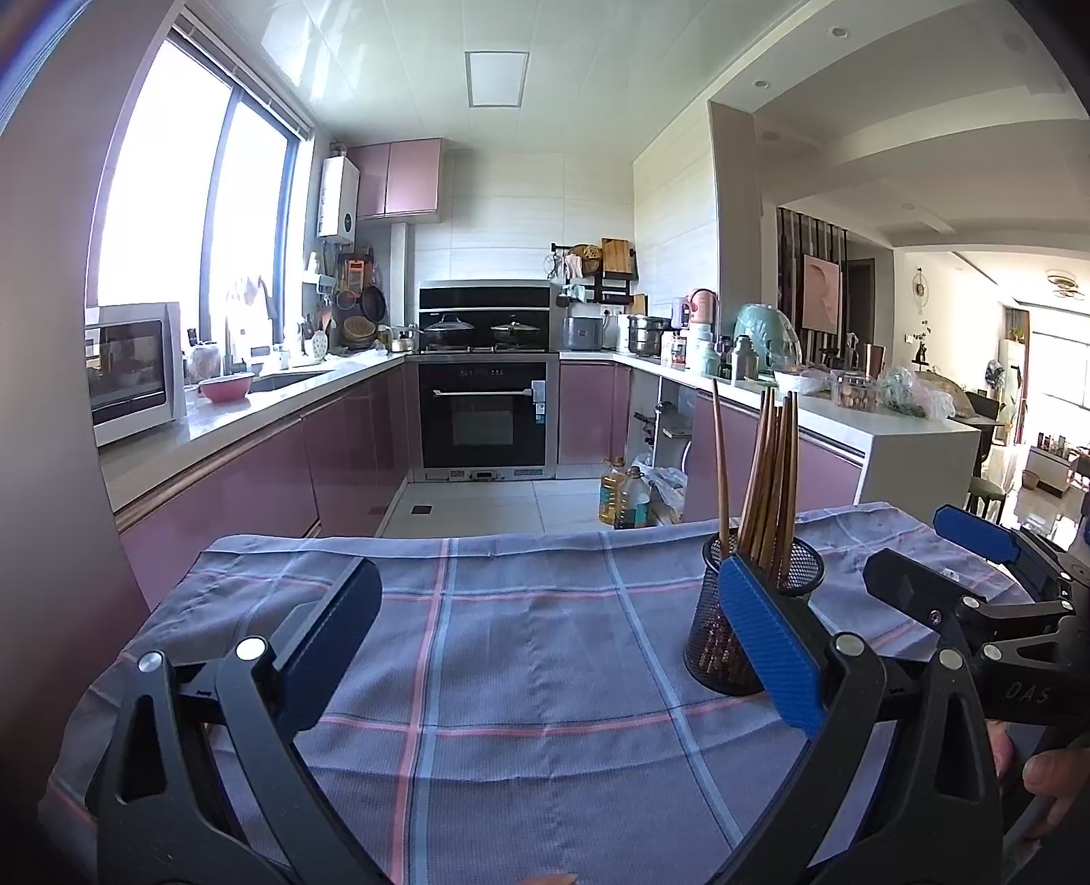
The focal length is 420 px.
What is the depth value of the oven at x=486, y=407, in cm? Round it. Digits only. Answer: 244
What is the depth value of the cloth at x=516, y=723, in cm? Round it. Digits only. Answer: 21
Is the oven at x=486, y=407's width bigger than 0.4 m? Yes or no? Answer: Yes.
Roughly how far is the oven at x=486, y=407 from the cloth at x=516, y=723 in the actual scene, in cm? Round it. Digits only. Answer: 229
